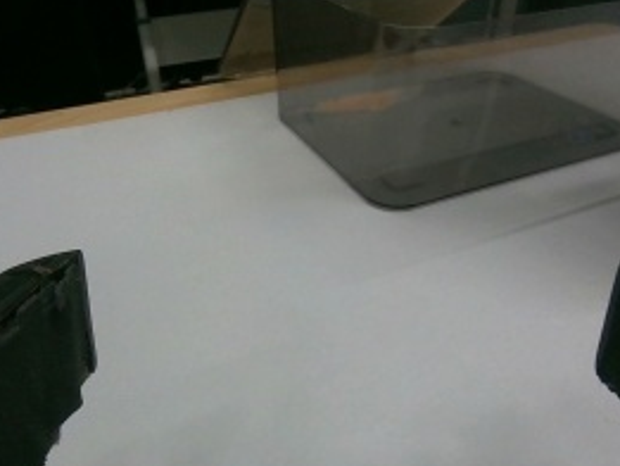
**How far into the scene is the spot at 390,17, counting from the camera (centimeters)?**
Approx. 42.1 cm

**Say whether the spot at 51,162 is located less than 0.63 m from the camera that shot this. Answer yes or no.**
Yes

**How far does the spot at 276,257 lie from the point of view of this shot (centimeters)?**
Approx. 26.0 cm

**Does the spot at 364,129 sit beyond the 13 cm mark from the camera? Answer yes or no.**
Yes

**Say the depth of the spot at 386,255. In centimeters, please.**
Approx. 26.1 cm

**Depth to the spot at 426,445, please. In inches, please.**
Approx. 6.9 in

